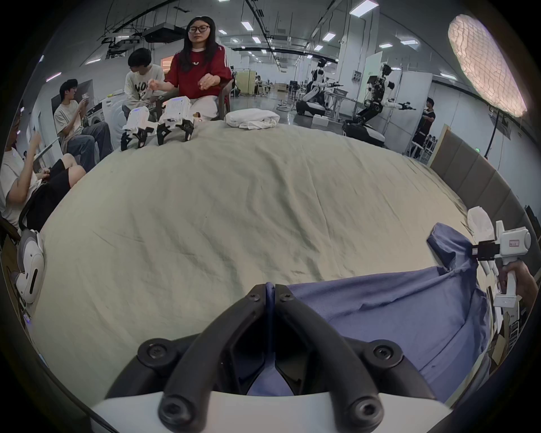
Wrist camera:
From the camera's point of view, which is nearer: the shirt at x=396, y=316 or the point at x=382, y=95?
the shirt at x=396, y=316
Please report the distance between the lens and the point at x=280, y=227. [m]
around 0.267m
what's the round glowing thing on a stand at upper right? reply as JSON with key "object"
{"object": "lamp"}
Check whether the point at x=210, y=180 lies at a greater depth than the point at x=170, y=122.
no
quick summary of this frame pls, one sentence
A dark gripper holds a bluish-purple cloth over a large beige-covered surface, with another gripper at the right and several people in a bright workspace behind.
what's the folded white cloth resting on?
the big beige-covered surface
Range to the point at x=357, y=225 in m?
around 0.290m
